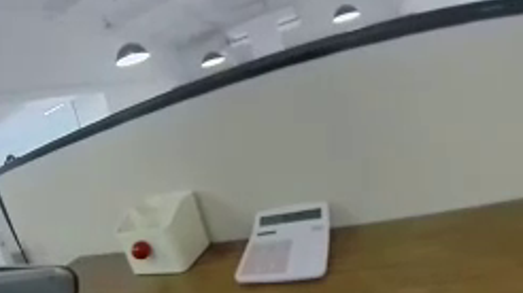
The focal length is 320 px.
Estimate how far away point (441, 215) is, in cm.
40.4
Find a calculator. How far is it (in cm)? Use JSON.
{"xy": [285, 243], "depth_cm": 43.6}
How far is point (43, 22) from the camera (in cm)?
405.6
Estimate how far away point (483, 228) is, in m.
0.341
